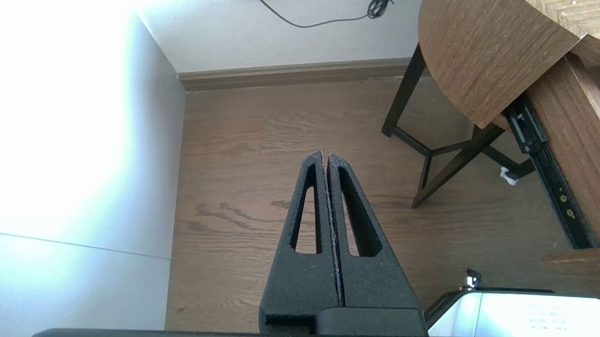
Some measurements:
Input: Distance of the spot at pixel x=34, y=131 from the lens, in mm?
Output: 408
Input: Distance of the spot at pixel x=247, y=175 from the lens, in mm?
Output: 855
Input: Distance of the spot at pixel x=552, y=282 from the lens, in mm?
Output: 726
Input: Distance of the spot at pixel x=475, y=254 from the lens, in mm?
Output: 759
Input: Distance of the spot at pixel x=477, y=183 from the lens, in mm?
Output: 809
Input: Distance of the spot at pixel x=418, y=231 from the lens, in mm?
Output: 791
